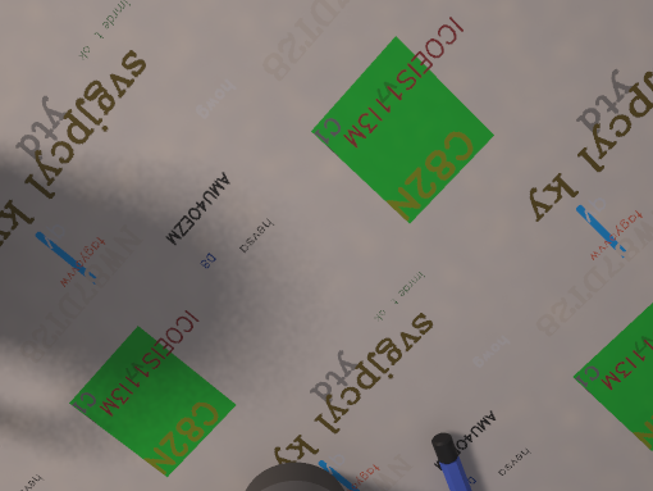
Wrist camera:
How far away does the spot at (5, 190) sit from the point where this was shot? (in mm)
244mm

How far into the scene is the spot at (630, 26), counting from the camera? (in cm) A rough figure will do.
24cm

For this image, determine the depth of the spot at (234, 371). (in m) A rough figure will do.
0.27m

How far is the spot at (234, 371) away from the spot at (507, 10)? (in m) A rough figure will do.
0.19m

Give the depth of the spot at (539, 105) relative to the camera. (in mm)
249mm

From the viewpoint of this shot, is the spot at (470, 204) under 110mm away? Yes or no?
no

